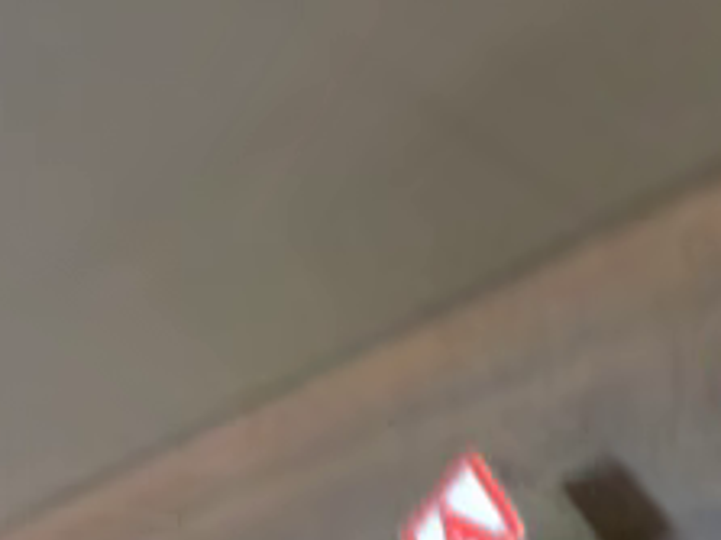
Between the spot at column 315, row 192 and the spot at column 496, row 17, the greater distance from the camera belongs to the spot at column 315, row 192.
Between the spot at column 690, row 493 and the spot at column 269, row 176, the greater distance from the camera belongs to the spot at column 269, row 176.
Between the spot at column 544, row 88 and the spot at column 156, row 493, the greater distance from the camera belongs to the spot at column 156, row 493.
Looking through the camera, the spot at column 447, row 140 is about 25.5 centimeters away.
